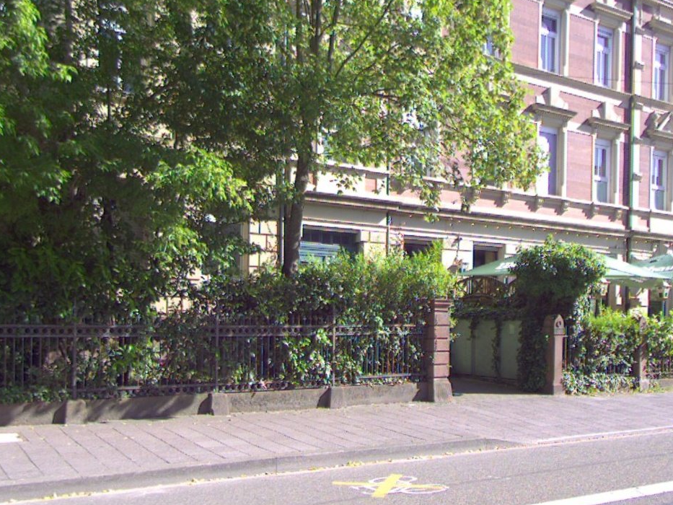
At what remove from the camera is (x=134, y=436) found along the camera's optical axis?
7.74 metres

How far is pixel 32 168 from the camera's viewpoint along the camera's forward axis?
7765mm

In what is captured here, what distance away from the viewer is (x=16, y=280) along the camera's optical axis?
898 cm

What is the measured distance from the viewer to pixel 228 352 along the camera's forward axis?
10113mm

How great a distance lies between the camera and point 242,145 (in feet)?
31.5

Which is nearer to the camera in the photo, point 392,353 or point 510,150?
point 510,150

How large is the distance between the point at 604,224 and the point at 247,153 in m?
17.1

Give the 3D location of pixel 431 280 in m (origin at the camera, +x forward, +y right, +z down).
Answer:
(11.93, 1.58, 0.46)

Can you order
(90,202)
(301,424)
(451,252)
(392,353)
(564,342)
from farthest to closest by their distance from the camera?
(451,252)
(564,342)
(392,353)
(90,202)
(301,424)

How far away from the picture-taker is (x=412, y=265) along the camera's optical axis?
11.8 meters

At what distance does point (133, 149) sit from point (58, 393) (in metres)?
3.09

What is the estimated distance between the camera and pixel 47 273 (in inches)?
343

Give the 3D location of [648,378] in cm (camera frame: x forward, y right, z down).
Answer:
(1523, 658, 258)

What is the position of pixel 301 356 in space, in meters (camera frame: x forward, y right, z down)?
(10.89, -0.55, 1.54)

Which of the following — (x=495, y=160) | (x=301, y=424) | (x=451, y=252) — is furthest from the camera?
(x=451, y=252)

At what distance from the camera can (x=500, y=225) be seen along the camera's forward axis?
70.8 ft

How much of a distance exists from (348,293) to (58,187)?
4759mm

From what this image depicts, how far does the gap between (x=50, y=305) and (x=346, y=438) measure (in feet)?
13.2

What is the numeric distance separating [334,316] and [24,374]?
462 cm

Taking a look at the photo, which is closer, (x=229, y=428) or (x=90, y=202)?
(x=229, y=428)

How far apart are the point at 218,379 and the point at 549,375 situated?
6.75 metres

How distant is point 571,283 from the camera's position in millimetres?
13378
